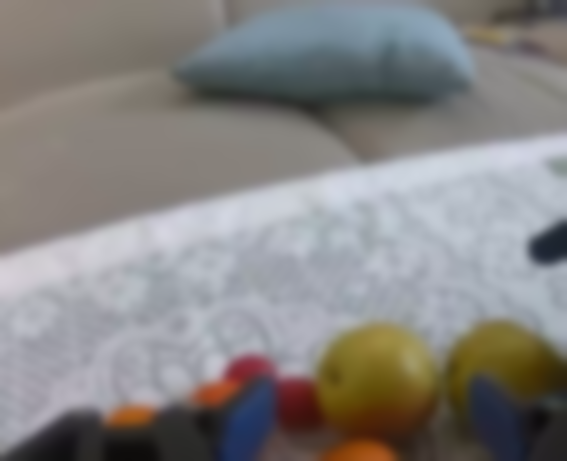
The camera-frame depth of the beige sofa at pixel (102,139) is 64 centimetres.
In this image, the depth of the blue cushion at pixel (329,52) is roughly 69 centimetres.
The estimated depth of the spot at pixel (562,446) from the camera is 7 centimetres.
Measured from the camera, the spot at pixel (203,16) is 109 centimetres away.
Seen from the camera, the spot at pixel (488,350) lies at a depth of 23 centimetres.
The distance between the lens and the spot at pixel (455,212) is 45 centimetres.
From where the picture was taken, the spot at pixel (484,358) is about 22 centimetres away.
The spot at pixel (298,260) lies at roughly 40 centimetres from the camera.
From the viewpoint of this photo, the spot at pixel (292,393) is 25 centimetres away.
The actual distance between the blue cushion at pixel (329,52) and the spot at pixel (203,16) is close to 54 centimetres.
